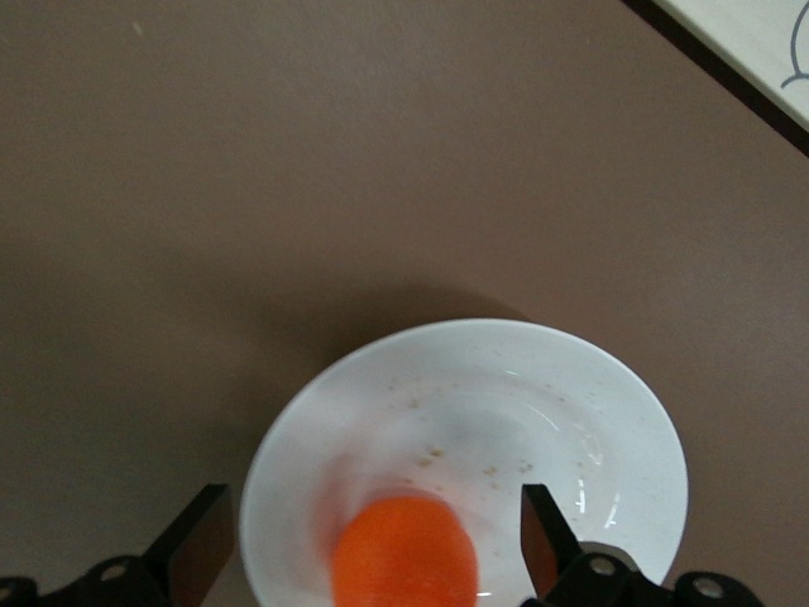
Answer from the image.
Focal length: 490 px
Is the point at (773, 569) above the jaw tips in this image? No.
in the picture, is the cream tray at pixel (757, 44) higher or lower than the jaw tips The cream tray at pixel (757, 44) is higher in the picture.
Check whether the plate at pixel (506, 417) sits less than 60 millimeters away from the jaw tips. no
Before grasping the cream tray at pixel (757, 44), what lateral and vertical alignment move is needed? Move the gripper 171 millimeters to the right and 178 millimeters up.
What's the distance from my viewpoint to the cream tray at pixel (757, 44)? The depth is 224 millimeters.
